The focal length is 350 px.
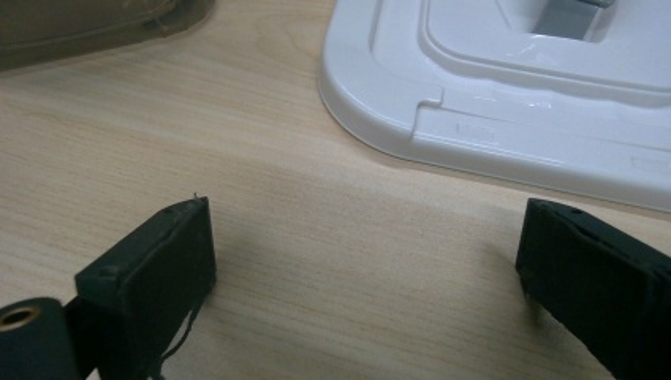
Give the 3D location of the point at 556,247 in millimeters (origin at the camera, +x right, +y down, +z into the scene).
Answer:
(47, 12, 73)

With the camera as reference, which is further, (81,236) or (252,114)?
(252,114)

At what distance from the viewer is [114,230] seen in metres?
0.104

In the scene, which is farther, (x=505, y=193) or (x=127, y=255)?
(x=505, y=193)

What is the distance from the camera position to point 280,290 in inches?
3.77

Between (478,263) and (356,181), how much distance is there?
0.044 metres

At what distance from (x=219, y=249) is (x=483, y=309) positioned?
76mm

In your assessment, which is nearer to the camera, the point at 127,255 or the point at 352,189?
the point at 127,255

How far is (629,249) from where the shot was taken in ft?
0.199

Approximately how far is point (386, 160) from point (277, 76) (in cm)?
5.6

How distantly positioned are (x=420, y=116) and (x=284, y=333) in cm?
7.6

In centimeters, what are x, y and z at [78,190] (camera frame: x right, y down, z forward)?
(-8.3, 0.0, 11.1)

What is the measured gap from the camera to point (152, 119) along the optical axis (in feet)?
0.409

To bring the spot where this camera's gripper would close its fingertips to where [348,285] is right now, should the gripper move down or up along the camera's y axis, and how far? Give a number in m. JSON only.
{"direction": "down", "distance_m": 0.020}

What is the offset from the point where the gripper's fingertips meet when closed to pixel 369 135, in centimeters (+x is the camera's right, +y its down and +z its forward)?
(0.3, -2.5, 0.2)

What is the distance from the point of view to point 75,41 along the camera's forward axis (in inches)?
5.43

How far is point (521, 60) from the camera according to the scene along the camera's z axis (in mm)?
122

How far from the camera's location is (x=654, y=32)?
12.9 centimetres

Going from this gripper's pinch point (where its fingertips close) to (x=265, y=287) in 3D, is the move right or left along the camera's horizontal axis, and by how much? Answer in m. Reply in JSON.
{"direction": "left", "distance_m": 0.028}

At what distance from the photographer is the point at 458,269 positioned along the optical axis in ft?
0.323

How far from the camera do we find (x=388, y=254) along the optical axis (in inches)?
3.96

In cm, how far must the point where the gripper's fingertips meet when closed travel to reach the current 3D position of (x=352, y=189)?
0.8

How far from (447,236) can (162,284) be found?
0.077m

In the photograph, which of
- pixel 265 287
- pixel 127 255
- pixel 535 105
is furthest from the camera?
pixel 535 105

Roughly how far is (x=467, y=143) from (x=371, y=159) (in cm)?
3.1

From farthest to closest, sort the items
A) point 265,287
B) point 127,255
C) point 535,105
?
1. point 535,105
2. point 265,287
3. point 127,255

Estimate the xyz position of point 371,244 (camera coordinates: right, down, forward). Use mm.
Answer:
(11, 16, 102)
